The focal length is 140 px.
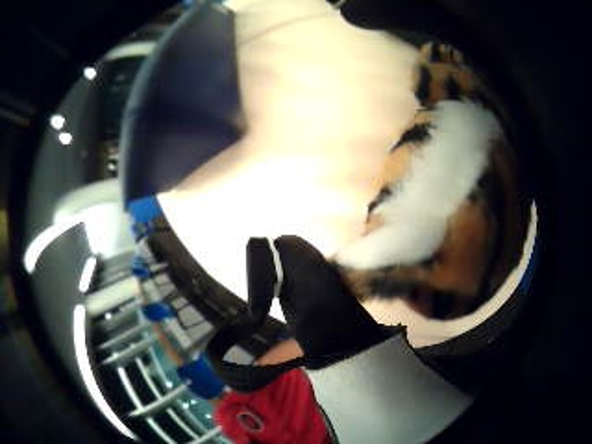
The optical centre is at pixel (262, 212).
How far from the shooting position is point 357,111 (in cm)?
6.6

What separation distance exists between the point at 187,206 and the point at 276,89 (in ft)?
0.613

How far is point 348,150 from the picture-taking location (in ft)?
0.250

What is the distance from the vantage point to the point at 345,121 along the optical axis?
0.072 meters

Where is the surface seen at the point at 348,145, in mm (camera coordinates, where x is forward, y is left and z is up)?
(75, -53, 42)

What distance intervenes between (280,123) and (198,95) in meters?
0.060

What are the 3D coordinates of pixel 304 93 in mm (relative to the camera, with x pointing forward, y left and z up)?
(79, -29, 84)

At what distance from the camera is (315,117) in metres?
0.081

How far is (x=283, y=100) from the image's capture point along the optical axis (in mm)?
89

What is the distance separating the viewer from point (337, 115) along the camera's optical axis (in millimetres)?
73

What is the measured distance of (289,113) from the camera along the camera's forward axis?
0.090 metres

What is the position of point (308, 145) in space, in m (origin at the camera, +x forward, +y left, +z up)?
(0.090, -0.030, 0.046)

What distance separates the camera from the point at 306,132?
0.088 metres

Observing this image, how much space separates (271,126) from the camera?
0.100m
